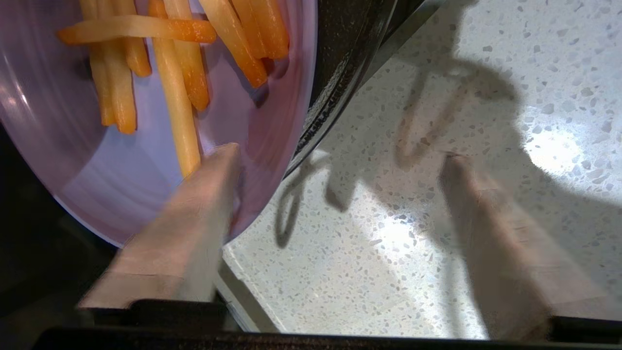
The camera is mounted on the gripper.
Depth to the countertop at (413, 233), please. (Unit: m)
0.185 m
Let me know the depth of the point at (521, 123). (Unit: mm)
145 mm
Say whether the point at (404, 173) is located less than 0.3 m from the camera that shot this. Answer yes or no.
yes
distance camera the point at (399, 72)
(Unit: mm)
162 mm
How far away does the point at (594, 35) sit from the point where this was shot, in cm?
12.5 cm
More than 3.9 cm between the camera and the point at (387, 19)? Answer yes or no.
yes
